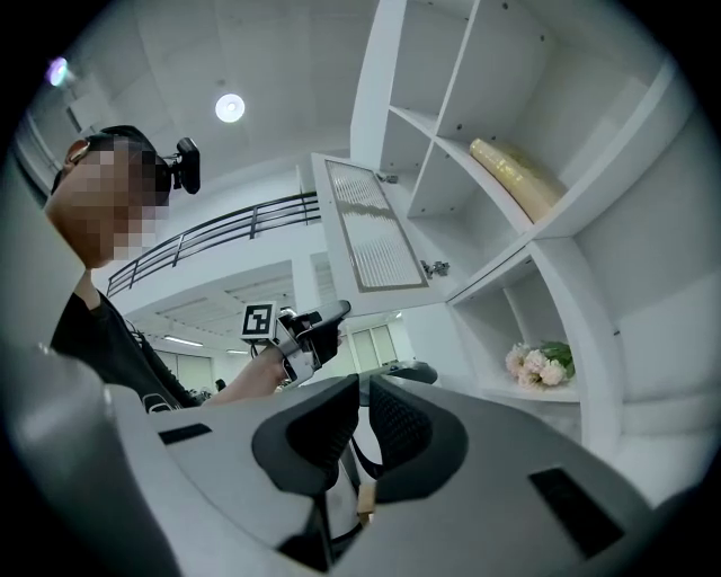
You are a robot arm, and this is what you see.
How much distance lies between point (418,220) and point (282,283), point to point?
(a) 280 centimeters (b) 1131 centimeters (c) 563 centimeters
Answer: a
Point (383,382) — depth?
(a) 9 centimeters (b) 4 centimeters (c) 6 centimeters (d) 14 centimeters
Answer: a
Calculate the distance from point (247,176) to point (383,382).
(a) 461 centimeters (b) 1022 centimeters (c) 686 centimeters
Answer: a
What is the depth value of point (247,176)?
(a) 62 centimeters (b) 134 centimeters (c) 293 centimeters (d) 28 centimeters
Answer: c
